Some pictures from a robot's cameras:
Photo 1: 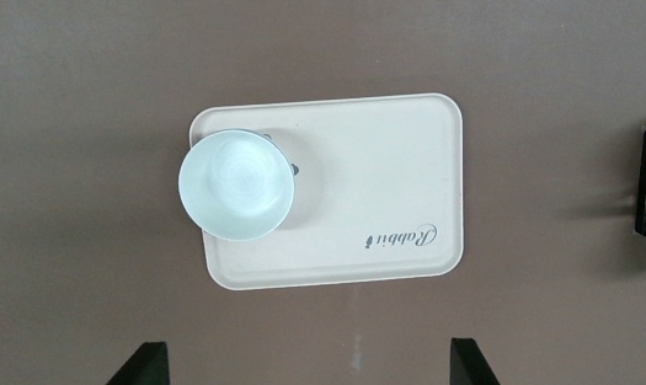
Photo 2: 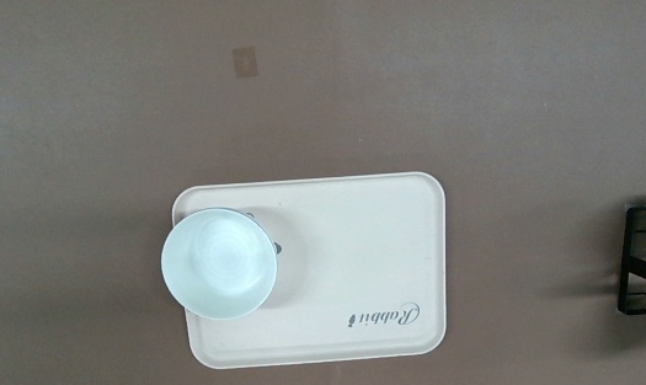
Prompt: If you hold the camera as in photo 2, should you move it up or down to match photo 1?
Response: down

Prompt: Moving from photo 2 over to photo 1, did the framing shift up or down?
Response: down

